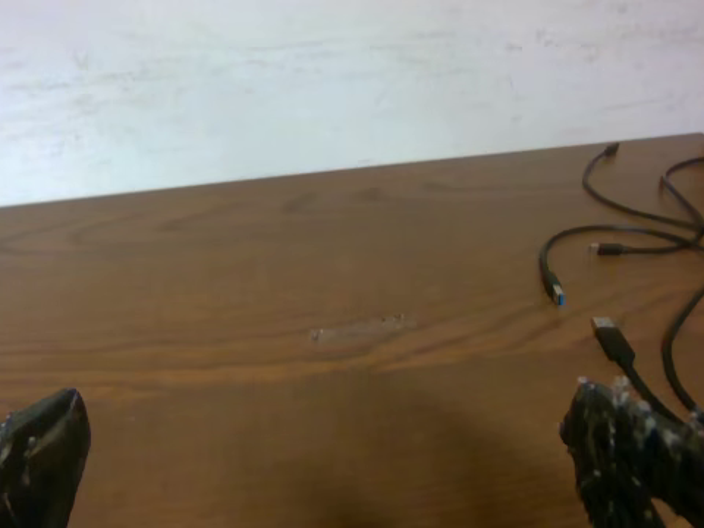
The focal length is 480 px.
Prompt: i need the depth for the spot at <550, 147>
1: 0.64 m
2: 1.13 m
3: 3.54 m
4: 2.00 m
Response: 1: 0.64 m

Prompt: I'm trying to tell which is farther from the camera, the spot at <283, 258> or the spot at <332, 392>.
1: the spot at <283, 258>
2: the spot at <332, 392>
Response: 1: the spot at <283, 258>

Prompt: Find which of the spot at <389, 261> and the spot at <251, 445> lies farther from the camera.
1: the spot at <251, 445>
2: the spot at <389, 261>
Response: 2: the spot at <389, 261>

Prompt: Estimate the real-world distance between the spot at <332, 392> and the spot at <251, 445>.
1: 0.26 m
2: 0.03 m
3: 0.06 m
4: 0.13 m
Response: 3: 0.06 m

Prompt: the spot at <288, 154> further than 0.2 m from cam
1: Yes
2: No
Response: 1: Yes

